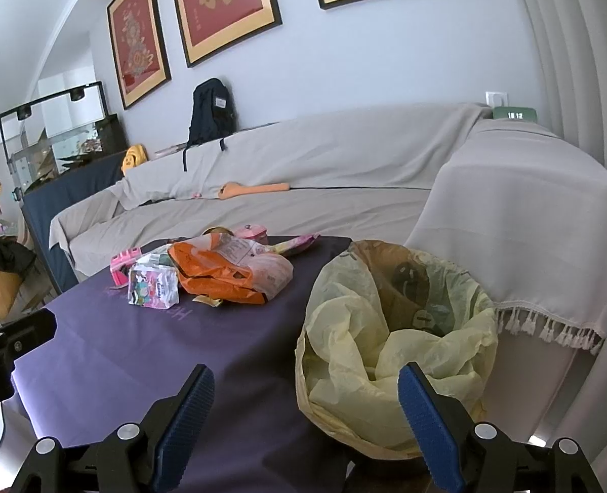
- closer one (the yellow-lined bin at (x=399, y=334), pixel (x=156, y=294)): The yellow-lined bin at (x=399, y=334).
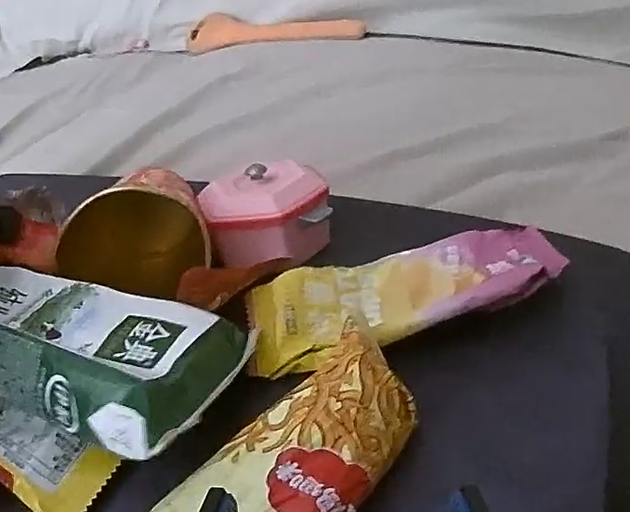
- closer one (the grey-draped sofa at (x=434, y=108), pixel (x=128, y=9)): The grey-draped sofa at (x=434, y=108).
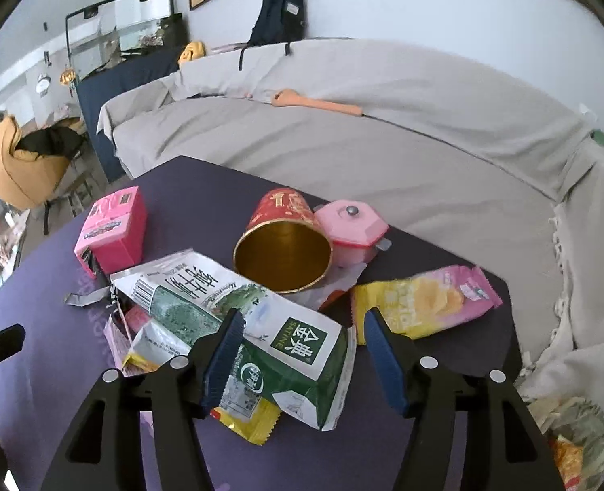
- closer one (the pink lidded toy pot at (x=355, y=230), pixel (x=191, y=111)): The pink lidded toy pot at (x=355, y=230).
